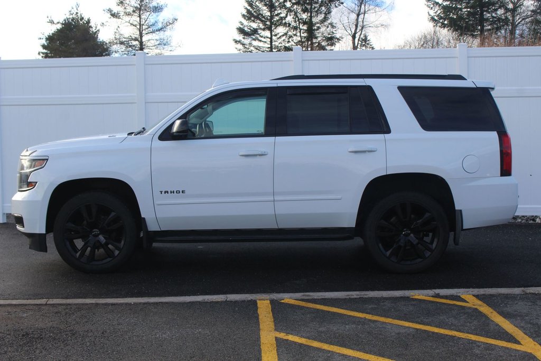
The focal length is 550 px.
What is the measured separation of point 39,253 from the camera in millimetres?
7121

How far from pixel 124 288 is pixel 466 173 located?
359 centimetres

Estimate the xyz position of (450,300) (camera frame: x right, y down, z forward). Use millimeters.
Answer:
(1593, 1062, 4895)

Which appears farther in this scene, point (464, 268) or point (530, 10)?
point (530, 10)

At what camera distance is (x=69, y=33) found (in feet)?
143

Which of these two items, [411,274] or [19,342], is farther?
[411,274]

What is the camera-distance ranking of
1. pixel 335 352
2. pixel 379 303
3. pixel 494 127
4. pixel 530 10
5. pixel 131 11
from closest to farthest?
1. pixel 335 352
2. pixel 379 303
3. pixel 494 127
4. pixel 530 10
5. pixel 131 11

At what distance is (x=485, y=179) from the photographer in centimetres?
561

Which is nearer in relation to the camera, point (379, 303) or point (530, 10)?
point (379, 303)

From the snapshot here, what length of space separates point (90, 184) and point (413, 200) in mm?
3375

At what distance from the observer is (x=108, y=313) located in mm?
4656

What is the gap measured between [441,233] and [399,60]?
14.7 feet

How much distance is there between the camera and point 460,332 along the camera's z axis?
13.5ft

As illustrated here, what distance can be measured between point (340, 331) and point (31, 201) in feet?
11.3

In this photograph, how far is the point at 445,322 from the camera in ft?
14.1

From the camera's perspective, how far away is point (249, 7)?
38.3 metres

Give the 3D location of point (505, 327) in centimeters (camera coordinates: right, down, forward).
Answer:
(178, 112, 420)

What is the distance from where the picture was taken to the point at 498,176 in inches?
222

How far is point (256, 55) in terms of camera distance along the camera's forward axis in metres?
9.47

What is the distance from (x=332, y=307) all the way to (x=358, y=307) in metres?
0.22

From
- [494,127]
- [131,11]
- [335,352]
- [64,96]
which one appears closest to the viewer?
[335,352]

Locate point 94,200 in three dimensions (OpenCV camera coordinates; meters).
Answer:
(-1.81, 0.20, 5.69)

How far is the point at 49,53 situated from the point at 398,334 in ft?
150
